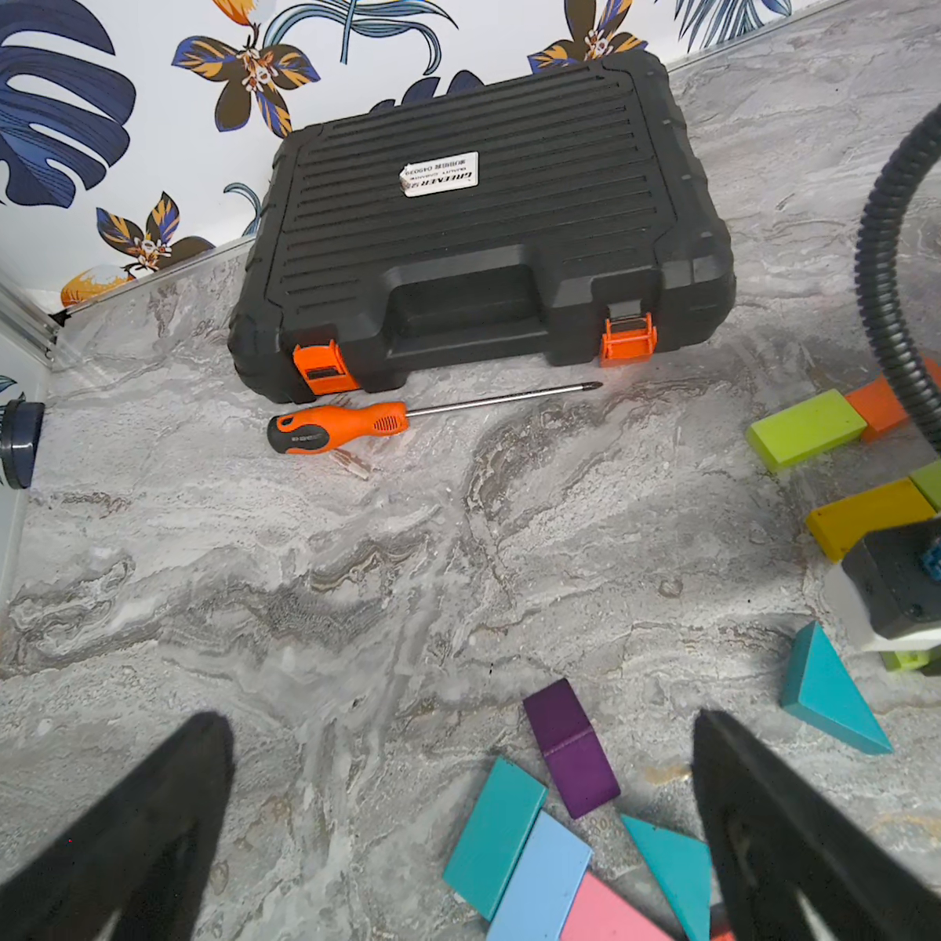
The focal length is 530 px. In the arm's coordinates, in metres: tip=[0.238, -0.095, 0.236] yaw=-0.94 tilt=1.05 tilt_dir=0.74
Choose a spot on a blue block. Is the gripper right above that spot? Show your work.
Blue block: pixel (540, 884)
Going straight down, the gripper lands at: (540, 783)
Offset right in the image ~ -0.003 m
Offset up in the image ~ -0.039 m
Image right, in the arm's axes = (cos(yaw), sin(yaw)) = (cos(-0.94), sin(-0.94)) = (0.590, -0.808)
Image up, in the arm's axes = (-sin(yaw), cos(yaw)) = (0.808, 0.590)
Move = offset right * image right + offset up * image up = -0.003 * (0.590, -0.808) + (-0.039) * (0.808, 0.590) = (-0.033, -0.021) m
New position = tip + move = (0.238, -0.095) + (-0.033, -0.021) = (0.205, -0.116) m
Length of the move = sqrt((-0.033)**2 + (-0.021)**2) = 0.039 m
Lined up (within 0.02 m)? 0.039 >= 0.02, so no
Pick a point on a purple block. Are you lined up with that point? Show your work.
Purple block: pixel (572, 750)
Going straight down, the gripper lands at: (540, 783)
Offset right in the image ~ 0.018 m
Offset up in the image ~ 0.013 m
Image right, in the arm's axes = (cos(yaw), sin(yaw)) = (cos(-0.94), sin(-0.94)) = (0.590, -0.808)
Image up, in the arm's axes = (-sin(yaw), cos(yaw)) = (0.808, 0.590)
Move = offset right * image right + offset up * image up = 0.018 * (0.590, -0.808) + 0.013 * (0.808, 0.590) = (0.021, -0.007) m
New position = tip + move = (0.238, -0.095) + (0.021, -0.007) = (0.259, -0.102) m
Length of the move = sqrt(0.021**2 + (-0.007)**2) = 0.022 m
Lined up (within 0.02 m)? 0.022 >= 0.02, so no
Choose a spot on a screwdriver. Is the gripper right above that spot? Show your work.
Screwdriver: pixel (340, 428)
Going straight down, the gripper lands at: (540, 783)
Offset right in the image ~ -0.133 m
Offset up in the image ~ 0.220 m
Image right, in the arm's axes = (cos(yaw), sin(yaw)) = (cos(-0.94), sin(-0.94)) = (0.590, -0.808)
Image up, in the arm's axes = (-sin(yaw), cos(yaw)) = (0.808, 0.590)
Move = offset right * image right + offset up * image up = -0.133 * (0.590, -0.808) + 0.220 * (0.808, 0.590) = (0.099, 0.237) m
New position = tip + move = (0.238, -0.095) + (0.099, 0.237) = (0.337, 0.142) m
Length of the move = sqrt(0.099**2 + 0.237**2) = 0.257 m
Lined up (within 0.02 m)? 0.257 >= 0.02, so no
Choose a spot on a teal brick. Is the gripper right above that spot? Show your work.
Teal brick: pixel (494, 838)
Going straight down, the gripper lands at: (540, 783)
Offset right in the image ~ -0.025 m
Offset up in the image ~ -0.023 m
Image right, in the arm's axes = (cos(yaw), sin(yaw)) = (cos(-0.94), sin(-0.94)) = (0.590, -0.808)
Image up, in the arm's axes = (-sin(yaw), cos(yaw)) = (0.808, 0.590)
Move = offset right * image right + offset up * image up = -0.025 * (0.590, -0.808) + (-0.023) * (0.808, 0.590) = (-0.033, 0.007) m
New position = tip + move = (0.238, -0.095) + (-0.033, 0.007) = (0.205, -0.088) m
Length of the move = sqrt((-0.033)**2 + 0.007**2) = 0.034 m
Lined up (within 0.02 m)? 0.034 >= 0.02, so no
